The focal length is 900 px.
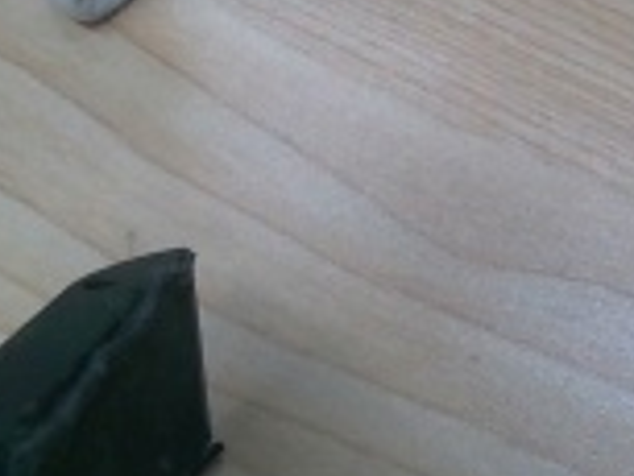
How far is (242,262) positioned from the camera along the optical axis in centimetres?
11.6

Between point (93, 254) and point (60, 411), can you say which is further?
point (93, 254)

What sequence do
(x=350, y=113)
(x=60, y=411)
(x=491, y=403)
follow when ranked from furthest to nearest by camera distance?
(x=350, y=113) > (x=491, y=403) > (x=60, y=411)

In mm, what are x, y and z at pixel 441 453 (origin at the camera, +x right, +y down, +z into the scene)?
(14, 24, 100)

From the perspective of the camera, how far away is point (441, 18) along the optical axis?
0.130m

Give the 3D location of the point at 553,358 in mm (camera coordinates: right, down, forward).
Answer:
(28, 14, 103)

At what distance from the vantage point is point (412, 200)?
4.57 inches

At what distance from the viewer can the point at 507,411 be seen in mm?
101

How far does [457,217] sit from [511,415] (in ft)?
0.088

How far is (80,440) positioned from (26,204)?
63mm

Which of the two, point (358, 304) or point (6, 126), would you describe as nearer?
point (358, 304)

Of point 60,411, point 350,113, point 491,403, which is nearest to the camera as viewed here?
point 60,411

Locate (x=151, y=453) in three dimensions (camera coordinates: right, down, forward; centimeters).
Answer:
(-1.3, 1.8, 7.9)

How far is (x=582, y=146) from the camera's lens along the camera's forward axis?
11.6 centimetres

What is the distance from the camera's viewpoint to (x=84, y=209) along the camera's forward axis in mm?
123

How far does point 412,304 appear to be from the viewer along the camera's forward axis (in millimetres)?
109

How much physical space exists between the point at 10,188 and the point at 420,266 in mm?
55

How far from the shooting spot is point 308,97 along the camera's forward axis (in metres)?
0.126

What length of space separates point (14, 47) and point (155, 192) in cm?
3.5

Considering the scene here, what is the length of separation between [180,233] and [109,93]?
0.026 metres

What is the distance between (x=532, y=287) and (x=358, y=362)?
2.3 cm

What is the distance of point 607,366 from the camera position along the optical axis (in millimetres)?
101

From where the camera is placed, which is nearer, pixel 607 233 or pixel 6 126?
pixel 607 233
